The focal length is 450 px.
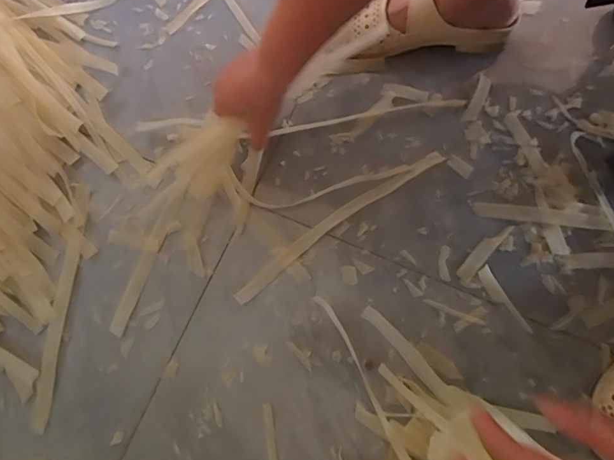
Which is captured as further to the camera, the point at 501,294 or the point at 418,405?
the point at 501,294

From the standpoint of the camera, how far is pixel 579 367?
19.23 inches

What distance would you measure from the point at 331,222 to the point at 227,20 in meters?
0.323

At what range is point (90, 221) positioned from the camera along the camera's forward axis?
54.7 cm

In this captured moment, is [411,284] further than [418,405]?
Yes

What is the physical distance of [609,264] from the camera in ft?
1.742

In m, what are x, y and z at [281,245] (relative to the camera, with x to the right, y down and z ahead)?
(-0.031, 0.018, 0.535)

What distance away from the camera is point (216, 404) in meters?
0.488

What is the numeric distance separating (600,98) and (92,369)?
704mm

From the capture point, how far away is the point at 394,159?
566 millimetres

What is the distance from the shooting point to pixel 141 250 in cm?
52.9

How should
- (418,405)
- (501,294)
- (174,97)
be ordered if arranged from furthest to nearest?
(174,97) > (501,294) > (418,405)

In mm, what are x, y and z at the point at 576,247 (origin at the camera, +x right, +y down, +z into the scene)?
(312, 20, 532)

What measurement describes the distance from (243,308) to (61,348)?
0.698ft

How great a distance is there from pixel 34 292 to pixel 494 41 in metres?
0.645

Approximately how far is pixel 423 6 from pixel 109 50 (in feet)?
1.359

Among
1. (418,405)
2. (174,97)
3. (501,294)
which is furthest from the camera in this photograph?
(174,97)

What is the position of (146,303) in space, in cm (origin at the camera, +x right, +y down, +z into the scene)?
(-18.9, 8.7, 51.9)

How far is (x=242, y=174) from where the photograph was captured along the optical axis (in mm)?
565

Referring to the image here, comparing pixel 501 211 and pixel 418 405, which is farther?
pixel 501 211

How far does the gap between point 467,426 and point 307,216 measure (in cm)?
27.9

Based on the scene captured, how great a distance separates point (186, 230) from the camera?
21.36 inches

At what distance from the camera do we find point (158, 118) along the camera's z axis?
58.6cm
